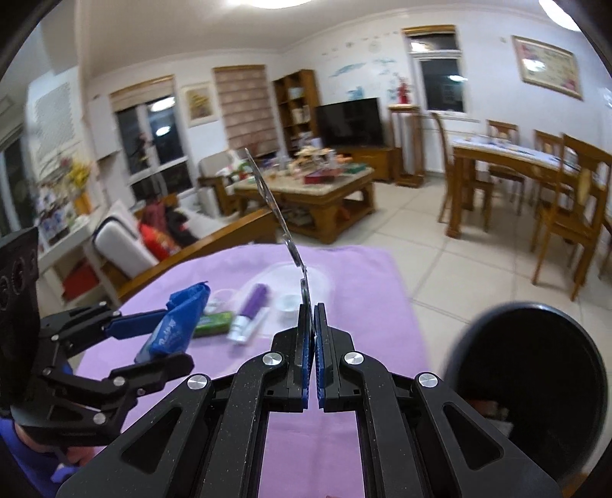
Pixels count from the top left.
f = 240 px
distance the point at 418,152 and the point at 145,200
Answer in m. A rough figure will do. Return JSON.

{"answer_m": 3.88}

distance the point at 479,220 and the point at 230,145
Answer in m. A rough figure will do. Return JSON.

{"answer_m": 3.70}

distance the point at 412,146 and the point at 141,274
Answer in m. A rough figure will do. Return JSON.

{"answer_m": 3.20}

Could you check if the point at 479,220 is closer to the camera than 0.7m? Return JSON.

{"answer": false}

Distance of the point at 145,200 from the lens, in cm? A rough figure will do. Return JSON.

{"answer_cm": 279}

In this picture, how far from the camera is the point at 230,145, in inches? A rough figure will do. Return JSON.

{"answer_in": 138}

